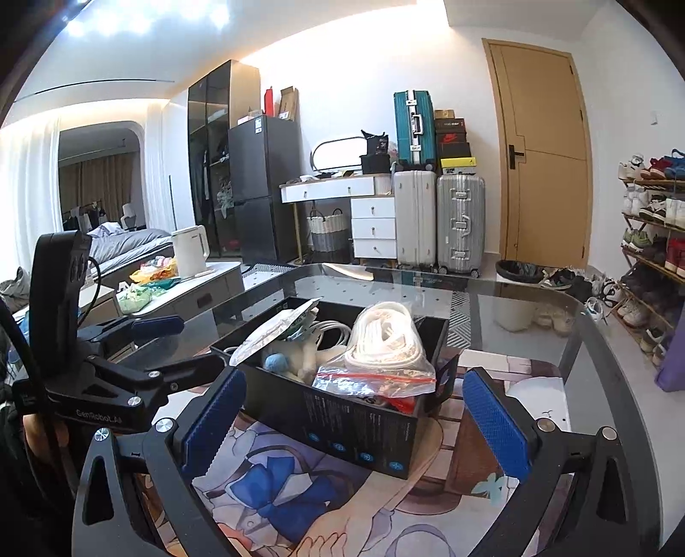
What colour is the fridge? The fridge is black.
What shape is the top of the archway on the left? Curved, with rounded corners
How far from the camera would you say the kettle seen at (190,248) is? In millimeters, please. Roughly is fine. Roughly 999 millimetres from the viewpoint.
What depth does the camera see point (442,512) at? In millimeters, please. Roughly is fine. It's 124 millimetres away.
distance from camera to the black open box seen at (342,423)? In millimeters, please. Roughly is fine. 153 millimetres.
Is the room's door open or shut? Shut
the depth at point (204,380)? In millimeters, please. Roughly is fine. About 137 millimetres.
